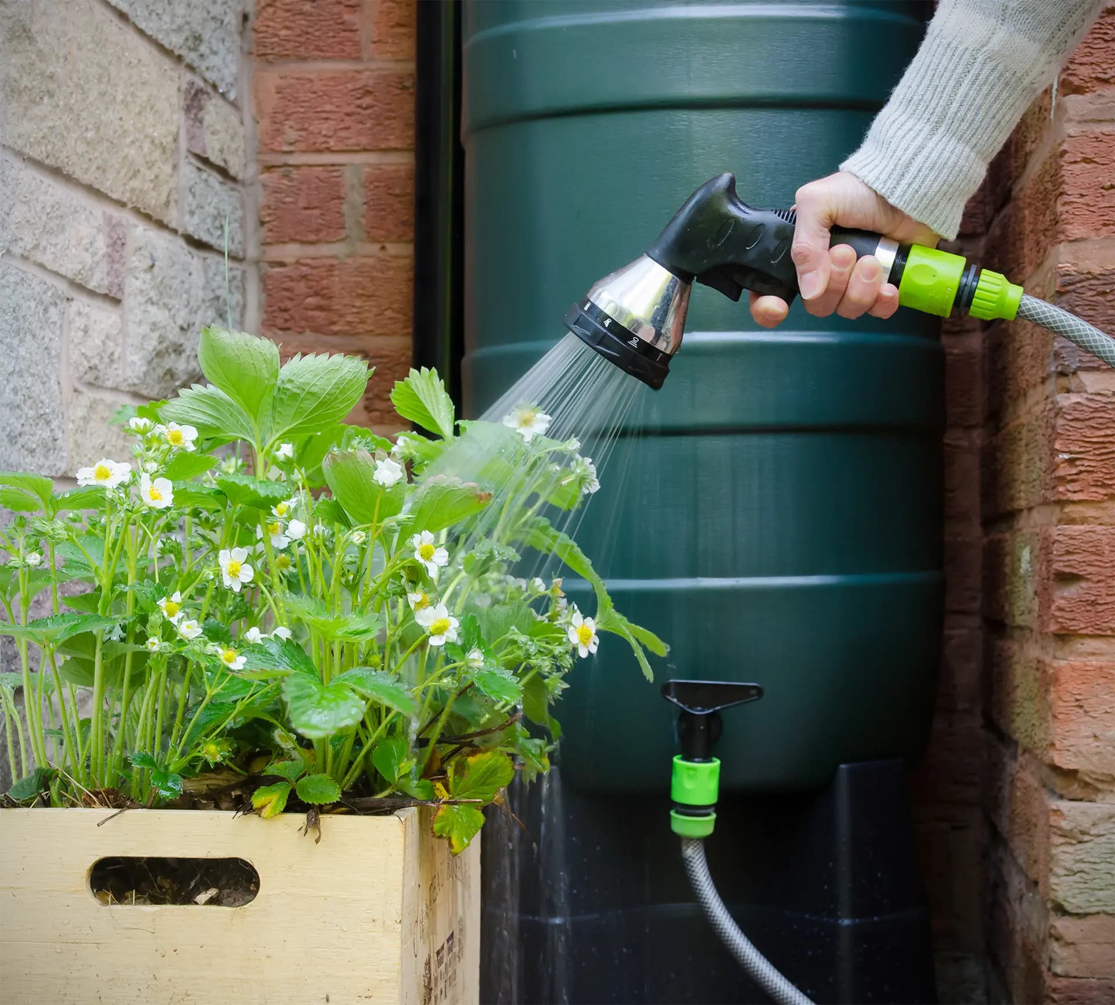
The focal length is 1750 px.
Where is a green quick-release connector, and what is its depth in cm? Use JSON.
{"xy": [694, 795], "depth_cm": 131.9}
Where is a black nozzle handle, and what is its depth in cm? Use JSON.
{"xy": [738, 244], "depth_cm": 110.5}
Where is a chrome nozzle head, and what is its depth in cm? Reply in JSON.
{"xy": [635, 319], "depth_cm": 108.7}
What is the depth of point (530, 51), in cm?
140.8
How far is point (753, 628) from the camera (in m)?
1.356
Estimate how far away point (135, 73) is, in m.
1.408
